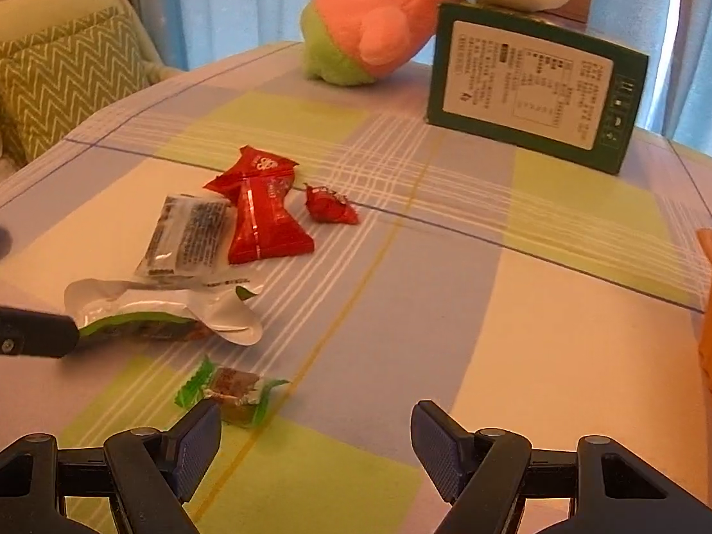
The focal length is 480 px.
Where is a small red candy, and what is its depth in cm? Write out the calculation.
Location: (330, 205)
Edge pixels: (305, 203), (352, 206)
Size in pixels = √((352 − 305)² + (206 − 203)²) = 47 px
Real size ≈ 3.1 cm
Distance from the camera = focal length × real size ÷ size in pixels = 480 × 3.1 ÷ 47 = 31.7 cm
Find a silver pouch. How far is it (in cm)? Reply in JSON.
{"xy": [170, 310], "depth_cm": 22.0}
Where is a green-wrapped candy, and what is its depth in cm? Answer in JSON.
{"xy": [231, 387], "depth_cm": 19.8}
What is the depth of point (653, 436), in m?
0.19
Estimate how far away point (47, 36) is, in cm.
90.2
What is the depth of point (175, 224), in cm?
27.3
